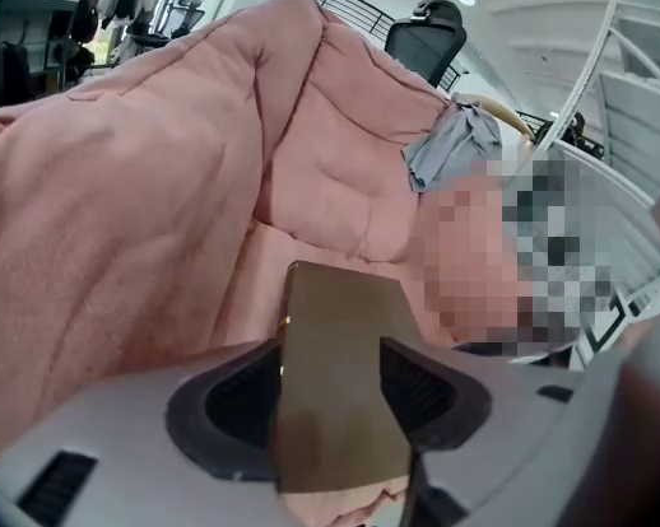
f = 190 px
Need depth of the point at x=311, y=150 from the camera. 31.0 cm
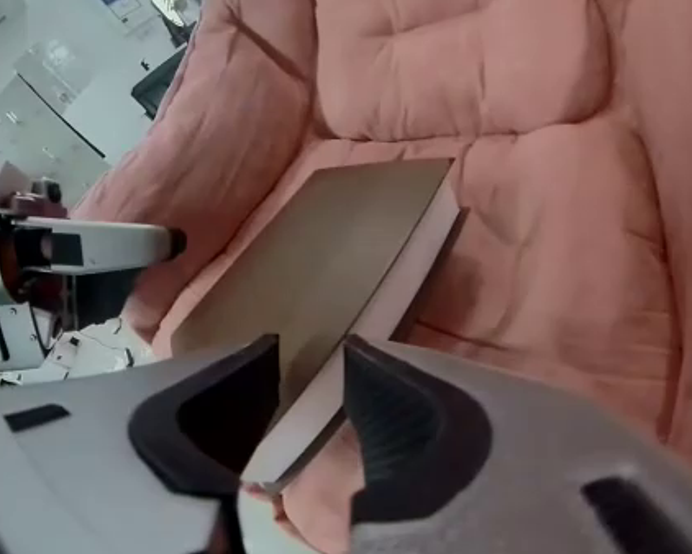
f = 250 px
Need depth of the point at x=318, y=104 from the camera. 29.0 cm
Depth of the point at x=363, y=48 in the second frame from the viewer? 23.0 cm
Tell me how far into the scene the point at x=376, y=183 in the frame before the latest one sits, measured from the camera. 38.4 cm
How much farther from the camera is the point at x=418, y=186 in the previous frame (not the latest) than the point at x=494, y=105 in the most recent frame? 21.2 cm
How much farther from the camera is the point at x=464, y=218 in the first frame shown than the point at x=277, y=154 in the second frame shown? 6.3 cm
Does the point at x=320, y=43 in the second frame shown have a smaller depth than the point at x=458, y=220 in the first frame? yes
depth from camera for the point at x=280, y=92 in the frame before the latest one 22.3 cm
